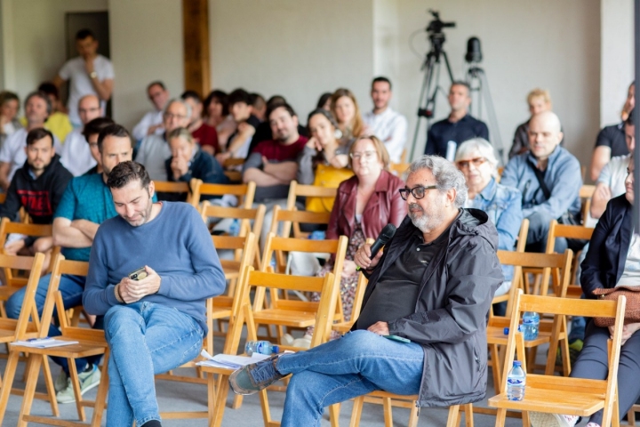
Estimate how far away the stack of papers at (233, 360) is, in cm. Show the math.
Edges: (200, 352), (268, 357)
Actual size ≈ 26.7 cm
Size in pixels = sqrt((268 - 200)^2 + (357 - 352)^2) = 68 px
Focal length ≈ 930 px
Depth = focal length * actual size / size in pixels = 930 * 26.7 / 68 = 365.2 cm
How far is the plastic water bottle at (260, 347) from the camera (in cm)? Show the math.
Edges: (245, 348), (279, 347)
Actual size ≈ 14.3 cm
Size in pixels = sqrt((279 - 245)^2 + (348 - 347)^2) = 34 px
Depth = focal length * actual size / size in pixels = 930 * 14.3 / 34 = 391.1 cm
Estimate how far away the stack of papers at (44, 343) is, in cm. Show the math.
Edges: (14, 345), (76, 340)
Actual size ≈ 26.1 cm
Size in pixels = sqrt((76 - 14)^2 + (345 - 340)^2) = 62 px
Depth = focal length * actual size / size in pixels = 930 * 26.1 / 62 = 391.5 cm
